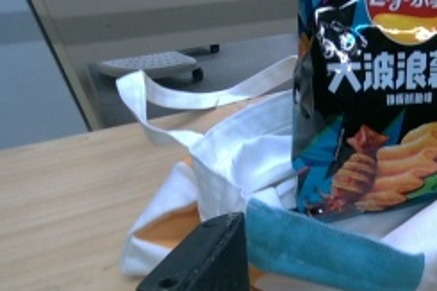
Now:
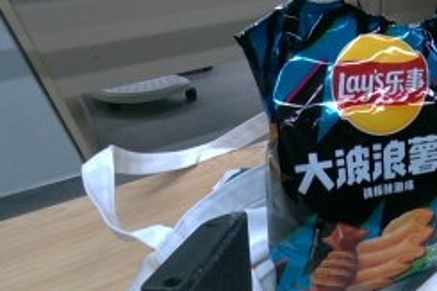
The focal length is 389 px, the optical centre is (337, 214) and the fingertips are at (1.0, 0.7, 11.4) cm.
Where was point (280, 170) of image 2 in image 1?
[313, 68]
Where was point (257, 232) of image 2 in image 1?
[279, 158]
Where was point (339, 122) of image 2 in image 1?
[369, 27]
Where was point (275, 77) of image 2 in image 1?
out of view
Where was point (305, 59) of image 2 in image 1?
out of view
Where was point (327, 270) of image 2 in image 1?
[348, 173]
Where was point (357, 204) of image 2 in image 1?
[380, 109]
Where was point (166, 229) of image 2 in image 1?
[198, 135]
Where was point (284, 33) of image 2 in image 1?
out of view
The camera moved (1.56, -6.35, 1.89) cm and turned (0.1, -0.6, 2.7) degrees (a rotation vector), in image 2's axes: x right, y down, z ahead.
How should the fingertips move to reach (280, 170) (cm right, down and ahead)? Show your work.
Match in image 1: (313, 68)
Lens distortion: small
Without the rotation = (313, 68) rotated by (-0.1, 0.6, -2.7) degrees = (310, 70)
Parallax in y = 70 − 170 = -100 px
Pixels from centre = 70 − 214 = -144 px
Depth = (focal length × move down − pixels from centre × move ahead) ÷ parallax = (389 × (-6.35) − (-144) × 1.89) ÷ (-100) = (-2470.15 − (-272.16)) ÷ (-100) = -2197.99 ÷ (-100) = 22.0 cm
Right of the camera = (x − centre x) × depth ÷ focal length = (280 − 337) × 22.0 ÷ 389 = -3.2 cm
Down from the camera = (y − centre y) × depth ÷ focal length = (170 − 214) × 22.0 ÷ 389 = -2.5 cm
Offset = (right, down, depth) − fingertips = (-3.2, -2.5, 22.0) − (1.0, 0.7, 11.4) = (-4.2, -3.2, 10.6) cm
Would closing now pinch that exact spot? no
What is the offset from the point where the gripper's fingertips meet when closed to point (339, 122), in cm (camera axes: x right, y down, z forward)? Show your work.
Match in image 1: (369, 27)
Lens distortion: small
Without the rotation = (369, 27) rotated by (-0.1, 0.6, -2.7) degrees = (364, 26)
Parallax in y = 26 − 122 = -96 px
Pixels from centre = 26 − 214 = -188 px
Depth = (focal length × move down − pixels from centre × move ahead) ÷ parallax = (389 × (-6.35) − (-188) × 1.89) ÷ (-96) = (-2470.15 − (-355.32)) ÷ (-96) = -2114.83 ÷ (-96) = 22.0 cm
Right of the camera = (x − centre x) × depth ÷ focal length = (339 − 337) × 22.0 ÷ 389 = 0.1 cm
Down from the camera = (y − centre y) × depth ÷ focal length = (122 − 214) × 22.0 ÷ 389 = -5.2 cm
Offset = (right, down, depth) − fingertips = (0.1, -5.2, 22.0) − (1.0, 0.7, 11.4) = (-0.9, -5.9, 10.6) cm
Would closing now pinch that exact spot? no
